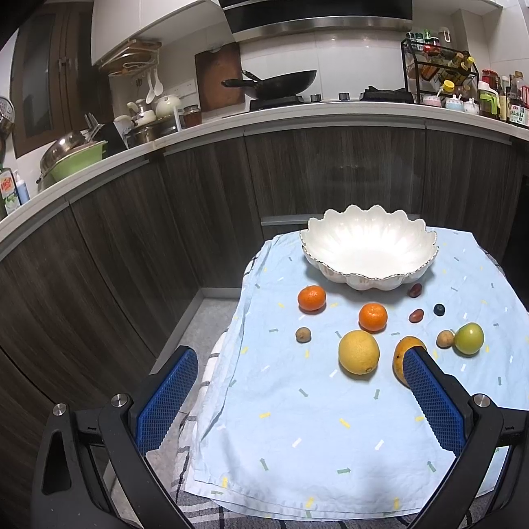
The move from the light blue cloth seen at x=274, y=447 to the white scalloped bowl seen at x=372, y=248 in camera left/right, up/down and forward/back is 0.194 m right, 0.264 m up and 0.313 m forward.
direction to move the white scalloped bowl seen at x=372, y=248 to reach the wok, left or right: left
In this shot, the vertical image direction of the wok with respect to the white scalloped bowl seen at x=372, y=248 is up.
